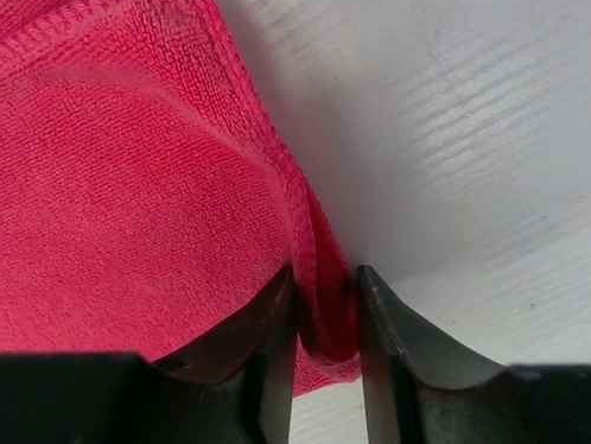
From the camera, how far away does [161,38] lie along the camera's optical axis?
11.7 cm

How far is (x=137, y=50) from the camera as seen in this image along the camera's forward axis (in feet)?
0.390

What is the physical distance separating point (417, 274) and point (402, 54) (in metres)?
0.069

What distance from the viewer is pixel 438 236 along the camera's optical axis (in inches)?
5.57

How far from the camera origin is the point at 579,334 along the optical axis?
0.153 meters

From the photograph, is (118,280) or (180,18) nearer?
(180,18)

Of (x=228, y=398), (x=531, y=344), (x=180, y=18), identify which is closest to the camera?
(x=228, y=398)

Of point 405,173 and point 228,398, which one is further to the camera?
point 405,173

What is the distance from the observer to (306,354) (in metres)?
0.160

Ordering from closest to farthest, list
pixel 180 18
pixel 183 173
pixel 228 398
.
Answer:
pixel 228 398, pixel 180 18, pixel 183 173

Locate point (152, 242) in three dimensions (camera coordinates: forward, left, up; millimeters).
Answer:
(149, 44, -6)

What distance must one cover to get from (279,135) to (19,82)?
7.0cm

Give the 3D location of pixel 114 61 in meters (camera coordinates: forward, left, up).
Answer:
(0.122, 0.046, 0.041)

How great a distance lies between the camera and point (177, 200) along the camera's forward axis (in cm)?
14.1

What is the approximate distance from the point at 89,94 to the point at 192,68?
0.102ft

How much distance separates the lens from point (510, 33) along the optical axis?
113mm

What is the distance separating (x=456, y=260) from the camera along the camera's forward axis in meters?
0.145

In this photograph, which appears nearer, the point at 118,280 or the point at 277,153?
the point at 277,153

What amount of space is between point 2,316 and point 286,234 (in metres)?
0.107

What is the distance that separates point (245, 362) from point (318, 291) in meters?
0.071

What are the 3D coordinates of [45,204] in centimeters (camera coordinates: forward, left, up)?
(14.6, 7.5, 0.5)

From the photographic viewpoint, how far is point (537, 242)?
0.139 meters

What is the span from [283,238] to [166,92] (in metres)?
0.052
